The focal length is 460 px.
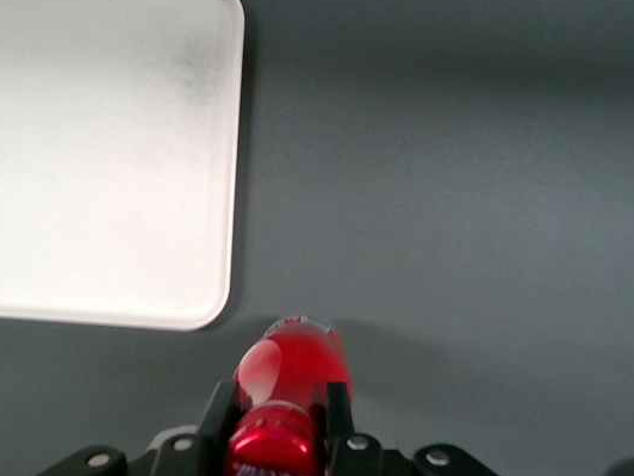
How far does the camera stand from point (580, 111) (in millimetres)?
353

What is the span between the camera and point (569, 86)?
0.353 m

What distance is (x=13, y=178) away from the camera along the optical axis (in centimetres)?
35.7

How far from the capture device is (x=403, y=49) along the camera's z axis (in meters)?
0.354

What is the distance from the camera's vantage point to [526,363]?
0.351 meters

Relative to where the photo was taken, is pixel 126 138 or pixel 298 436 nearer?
pixel 298 436

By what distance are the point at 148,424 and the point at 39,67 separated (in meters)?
0.295

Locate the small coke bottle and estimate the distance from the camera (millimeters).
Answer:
(281, 421), 123 millimeters

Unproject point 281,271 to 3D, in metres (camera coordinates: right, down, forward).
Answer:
(-0.027, 0.026, 0.354)

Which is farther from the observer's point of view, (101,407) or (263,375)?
(101,407)

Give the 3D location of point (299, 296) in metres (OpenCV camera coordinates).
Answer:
(-0.013, 0.045, 0.354)

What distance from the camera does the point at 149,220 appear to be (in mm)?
355

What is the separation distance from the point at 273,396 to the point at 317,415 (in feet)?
0.050

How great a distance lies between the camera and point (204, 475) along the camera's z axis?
0.342ft

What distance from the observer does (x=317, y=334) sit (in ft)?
0.707

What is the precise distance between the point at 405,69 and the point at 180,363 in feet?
0.938

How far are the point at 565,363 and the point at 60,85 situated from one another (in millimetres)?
448
